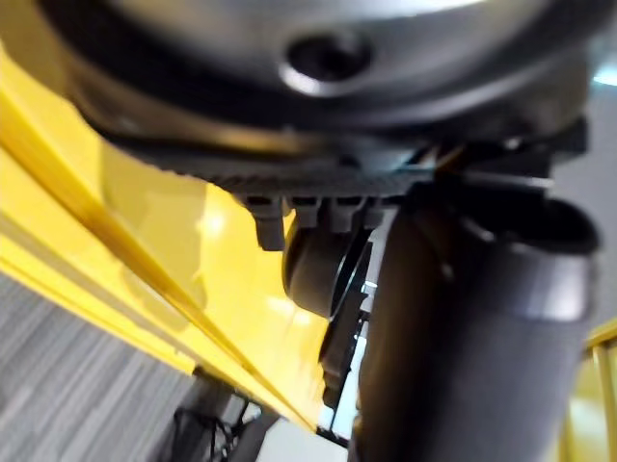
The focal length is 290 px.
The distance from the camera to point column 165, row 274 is 3.5 inches.
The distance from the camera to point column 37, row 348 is 30.9 inches.
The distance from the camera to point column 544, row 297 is 1.8 inches.
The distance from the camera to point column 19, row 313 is 28.4 inches.
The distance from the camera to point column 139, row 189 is 2.9 inches.
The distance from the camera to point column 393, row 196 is 4.3 inches.
